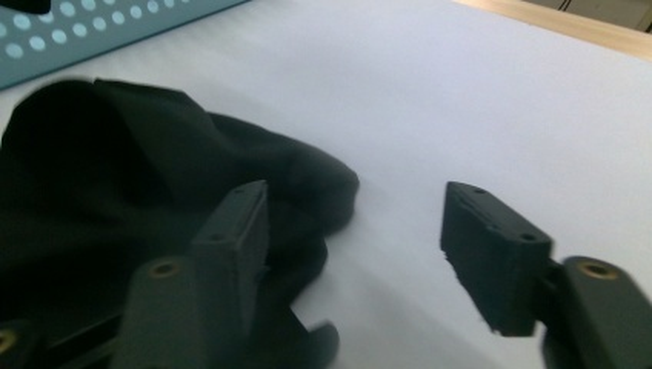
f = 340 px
Input: Find which of pixel (153, 280) and pixel (20, 160) lies farther from the camera. Answer in a sentence.
Output: Pixel (20, 160) sits farther back.
Input: From where this photo was taken, how far away is pixel (348, 248)? Roughly is fine. Tell me briefly.
Output: 15 centimeters from the camera.
Input: closest to cam between pixel (189, 194) and pixel (503, 265)? Answer in a sentence.
Output: It's pixel (503, 265).
Input: Tell me the distance from the viewpoint to pixel (549, 122). Roughly is fine. Tell me briefly.
Output: 21 centimeters.
Input: Checking: how far is pixel (457, 243) from my camera right now? Roughly is fine. Tell me briefly.
Output: 9 centimeters from the camera.
